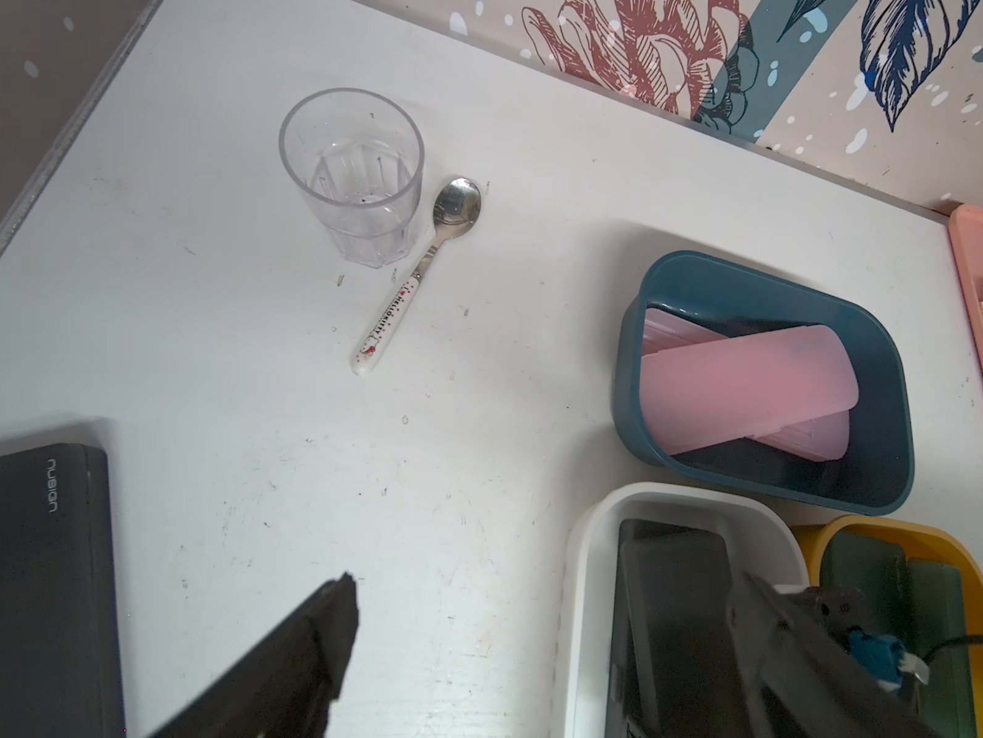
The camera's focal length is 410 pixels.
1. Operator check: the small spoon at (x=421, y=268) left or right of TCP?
left
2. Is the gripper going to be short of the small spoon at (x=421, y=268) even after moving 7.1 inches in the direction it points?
yes
